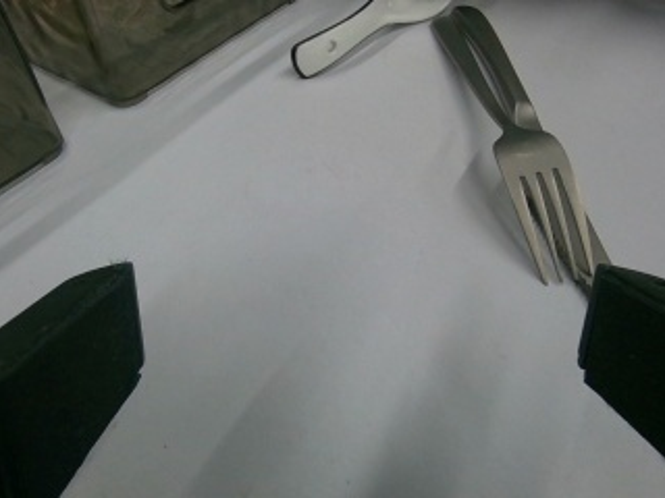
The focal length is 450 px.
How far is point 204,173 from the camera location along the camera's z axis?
0.608ft

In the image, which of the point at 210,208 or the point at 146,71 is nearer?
the point at 210,208

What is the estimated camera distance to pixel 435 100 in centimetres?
22.9

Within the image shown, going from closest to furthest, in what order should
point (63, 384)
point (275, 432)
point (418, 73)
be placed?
point (63, 384) → point (275, 432) → point (418, 73)

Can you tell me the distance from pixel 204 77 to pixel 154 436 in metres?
0.174

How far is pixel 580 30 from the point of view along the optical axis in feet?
0.948

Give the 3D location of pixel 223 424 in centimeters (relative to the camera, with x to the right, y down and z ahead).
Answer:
(-3.1, 4.9, 12.5)

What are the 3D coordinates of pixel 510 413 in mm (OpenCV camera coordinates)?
(52, 49, 134)

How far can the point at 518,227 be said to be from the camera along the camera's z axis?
0.180 metres

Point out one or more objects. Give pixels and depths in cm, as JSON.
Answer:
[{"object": "matte steel fork", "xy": [528, 171], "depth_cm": 16.6}]

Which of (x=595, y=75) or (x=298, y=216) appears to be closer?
(x=298, y=216)

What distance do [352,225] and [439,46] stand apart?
14.9 cm

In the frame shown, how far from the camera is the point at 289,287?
155 millimetres

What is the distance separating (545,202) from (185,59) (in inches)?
7.00

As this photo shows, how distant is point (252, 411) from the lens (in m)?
0.128

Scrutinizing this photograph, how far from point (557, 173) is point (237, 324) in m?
0.125

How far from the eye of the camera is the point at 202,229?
0.167m

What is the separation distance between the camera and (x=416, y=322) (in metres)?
0.150
